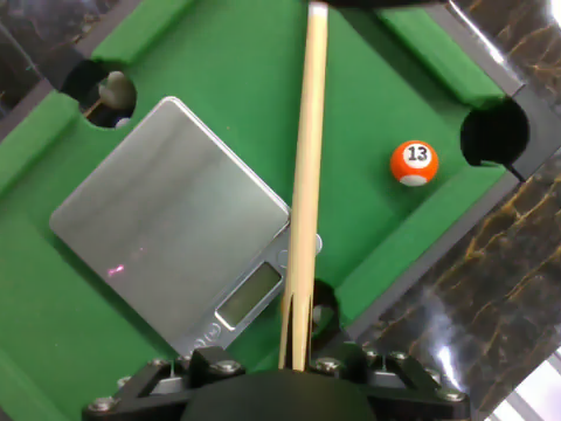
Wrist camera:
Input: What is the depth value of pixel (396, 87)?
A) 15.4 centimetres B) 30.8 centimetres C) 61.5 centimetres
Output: B
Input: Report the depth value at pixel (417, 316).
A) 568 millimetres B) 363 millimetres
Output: B
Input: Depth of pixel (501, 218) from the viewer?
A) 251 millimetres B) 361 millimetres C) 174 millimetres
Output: B
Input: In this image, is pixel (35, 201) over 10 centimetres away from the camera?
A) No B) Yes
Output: B
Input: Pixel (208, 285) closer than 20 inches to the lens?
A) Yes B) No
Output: A
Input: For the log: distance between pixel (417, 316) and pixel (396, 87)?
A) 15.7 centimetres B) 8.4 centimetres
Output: A
